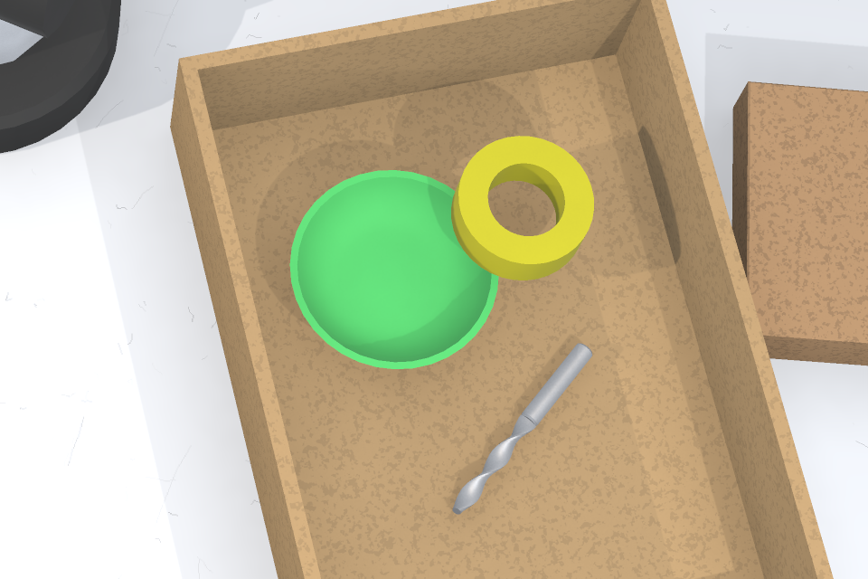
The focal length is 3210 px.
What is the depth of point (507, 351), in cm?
133.0
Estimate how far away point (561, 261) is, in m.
1.313
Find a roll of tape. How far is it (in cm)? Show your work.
Pixel: (539, 172)
Opposite edges: (490, 272), (554, 143)
Size in the image = √((554 − 490)² + (272 − 143)²) = 144 px
Real size ≈ 6.0 cm
Depth = focal length × real size ÷ size in the image = 3210 × 6.0 ÷ 144 = 133.8 cm
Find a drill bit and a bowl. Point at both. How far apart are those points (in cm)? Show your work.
Drill bit: pixel (525, 423), depth ≈ 131.4 cm
Bowl: pixel (389, 271), depth ≈ 133.0 cm
Gap in the image plane ≈ 8.4 cm
Depth gap = 133.0 − 131.4 = 1.6 cm
Straight-line distance = √(gap in the image plane² + depth gap²) = √(8.4² + 1.6²) = 8.6 cm
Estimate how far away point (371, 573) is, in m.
1.293
